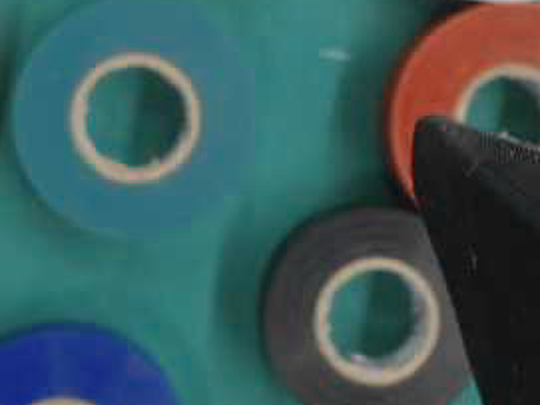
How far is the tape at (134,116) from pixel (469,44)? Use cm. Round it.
10 centimeters
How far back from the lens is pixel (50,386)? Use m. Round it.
0.37 meters
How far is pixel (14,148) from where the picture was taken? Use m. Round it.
0.38 meters
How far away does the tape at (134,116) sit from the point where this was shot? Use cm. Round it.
39 centimeters
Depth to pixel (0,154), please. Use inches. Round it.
15 inches
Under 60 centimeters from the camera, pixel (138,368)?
yes
